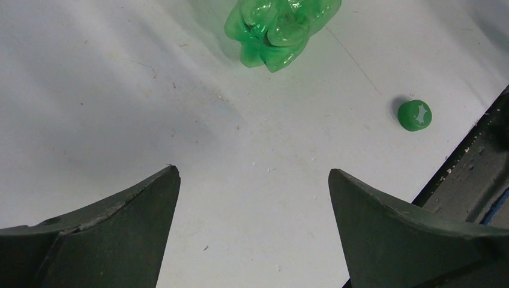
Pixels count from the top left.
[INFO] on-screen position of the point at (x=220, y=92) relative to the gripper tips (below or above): above
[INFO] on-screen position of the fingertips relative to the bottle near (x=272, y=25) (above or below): below
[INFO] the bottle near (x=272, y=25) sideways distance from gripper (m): 0.014 right
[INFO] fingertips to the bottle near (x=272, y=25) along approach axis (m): 0.093
